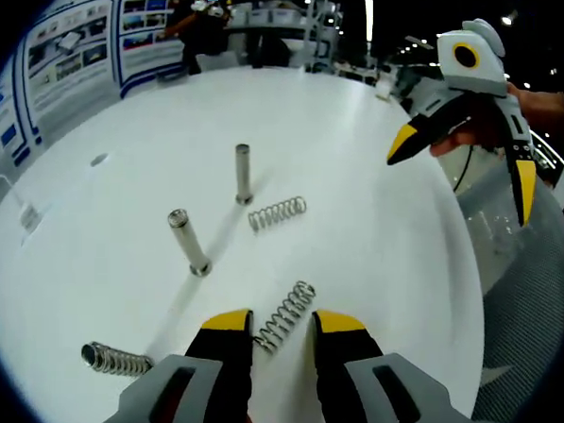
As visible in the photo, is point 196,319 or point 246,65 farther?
point 246,65

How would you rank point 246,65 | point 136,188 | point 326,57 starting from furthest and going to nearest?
point 326,57 → point 246,65 → point 136,188

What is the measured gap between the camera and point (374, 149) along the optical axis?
30.7 centimetres

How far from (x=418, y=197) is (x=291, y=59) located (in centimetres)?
224.1

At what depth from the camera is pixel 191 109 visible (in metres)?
0.388

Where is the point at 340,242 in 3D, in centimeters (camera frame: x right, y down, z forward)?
(5.0, 2.6, 16.5)

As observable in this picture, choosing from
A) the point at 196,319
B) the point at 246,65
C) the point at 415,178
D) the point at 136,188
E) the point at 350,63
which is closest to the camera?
the point at 196,319

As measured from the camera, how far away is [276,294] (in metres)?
0.128

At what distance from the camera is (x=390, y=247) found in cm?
16.4

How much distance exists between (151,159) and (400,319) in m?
0.335

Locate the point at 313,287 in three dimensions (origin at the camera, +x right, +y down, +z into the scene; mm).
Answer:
(22, 54, 134)

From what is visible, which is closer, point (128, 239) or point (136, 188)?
point (128, 239)

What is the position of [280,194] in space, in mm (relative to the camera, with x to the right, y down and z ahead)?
(-2, -18, 200)

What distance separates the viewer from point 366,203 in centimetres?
20.3

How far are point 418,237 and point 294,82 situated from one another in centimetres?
78.5

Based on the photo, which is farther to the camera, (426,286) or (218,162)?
(218,162)

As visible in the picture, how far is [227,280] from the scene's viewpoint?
0.431 feet

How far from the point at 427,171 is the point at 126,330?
1.483ft

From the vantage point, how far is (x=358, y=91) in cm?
80.8

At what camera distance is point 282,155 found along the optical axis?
0.254 meters

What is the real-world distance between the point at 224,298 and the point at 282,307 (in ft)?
0.128

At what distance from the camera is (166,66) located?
1.534 m

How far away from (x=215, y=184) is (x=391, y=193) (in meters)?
0.208
